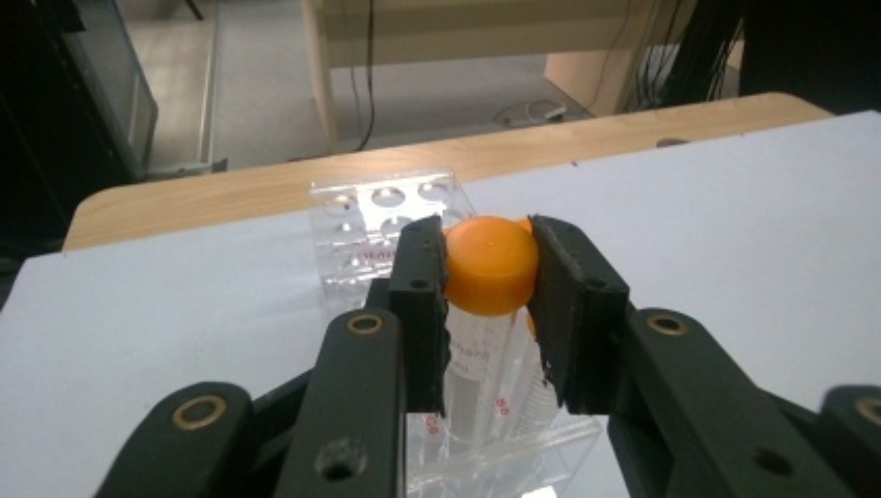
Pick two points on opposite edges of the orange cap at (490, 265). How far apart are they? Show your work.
Physical size ~ 1.8 cm
Opposite edges: (449, 265), (537, 265)
Size in the image = 537 - 449 = 88 px
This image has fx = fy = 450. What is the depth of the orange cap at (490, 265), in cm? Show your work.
Distance from the camera = focal length * physical size / size in the image = 450 * 1.8 / 88 = 9.2 cm
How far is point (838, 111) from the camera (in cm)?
107.3
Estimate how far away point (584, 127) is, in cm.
48.5
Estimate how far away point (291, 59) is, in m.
2.293
